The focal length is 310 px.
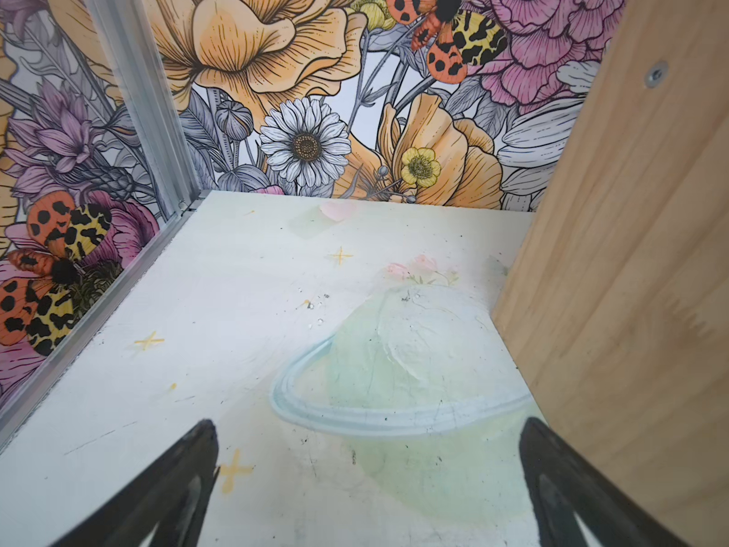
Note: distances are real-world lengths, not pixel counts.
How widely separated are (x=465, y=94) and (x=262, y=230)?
12.04 inches

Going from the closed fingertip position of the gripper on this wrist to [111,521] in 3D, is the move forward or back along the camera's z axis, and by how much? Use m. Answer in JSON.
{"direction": "back", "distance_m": 0.033}

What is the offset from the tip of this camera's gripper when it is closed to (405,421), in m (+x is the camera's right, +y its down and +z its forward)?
(0.030, 0.055, 0.136)

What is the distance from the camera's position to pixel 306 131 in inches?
16.80

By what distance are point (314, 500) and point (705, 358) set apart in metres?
0.215

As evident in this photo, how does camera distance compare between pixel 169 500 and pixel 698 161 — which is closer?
pixel 169 500

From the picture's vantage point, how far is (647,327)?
0.156 m

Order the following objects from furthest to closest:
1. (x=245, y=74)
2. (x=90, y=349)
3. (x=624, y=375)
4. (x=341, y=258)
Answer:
(x=245, y=74) > (x=341, y=258) > (x=90, y=349) > (x=624, y=375)

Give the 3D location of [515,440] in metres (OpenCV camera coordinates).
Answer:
(0.111, 0.113, 0.226)

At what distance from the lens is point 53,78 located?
0.941 feet

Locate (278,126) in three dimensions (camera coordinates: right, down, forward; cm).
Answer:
(-11.9, -19.2, 42.4)

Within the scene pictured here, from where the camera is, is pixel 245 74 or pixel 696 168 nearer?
pixel 696 168

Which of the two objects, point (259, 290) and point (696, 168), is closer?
point (696, 168)

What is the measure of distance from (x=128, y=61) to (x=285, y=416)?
0.409 m

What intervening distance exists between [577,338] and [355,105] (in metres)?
0.353

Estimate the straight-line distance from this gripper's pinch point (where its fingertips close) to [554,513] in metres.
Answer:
0.053

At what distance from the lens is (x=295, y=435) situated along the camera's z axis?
22.2 centimetres

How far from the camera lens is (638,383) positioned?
6.43 inches

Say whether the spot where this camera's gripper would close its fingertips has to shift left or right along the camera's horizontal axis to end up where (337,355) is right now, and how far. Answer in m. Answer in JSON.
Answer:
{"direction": "left", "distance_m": 0.024}

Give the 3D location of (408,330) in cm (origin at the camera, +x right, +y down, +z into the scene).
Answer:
(4.1, 4.9, 29.1)

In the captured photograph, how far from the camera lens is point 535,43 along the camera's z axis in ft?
1.136

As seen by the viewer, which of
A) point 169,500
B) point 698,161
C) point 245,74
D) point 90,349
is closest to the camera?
point 169,500

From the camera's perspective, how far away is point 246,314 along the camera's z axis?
0.972 feet

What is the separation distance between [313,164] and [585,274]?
1.229 feet

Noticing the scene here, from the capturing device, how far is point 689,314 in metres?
0.137

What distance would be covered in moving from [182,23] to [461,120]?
0.355 m

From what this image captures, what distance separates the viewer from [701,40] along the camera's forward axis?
0.124 m
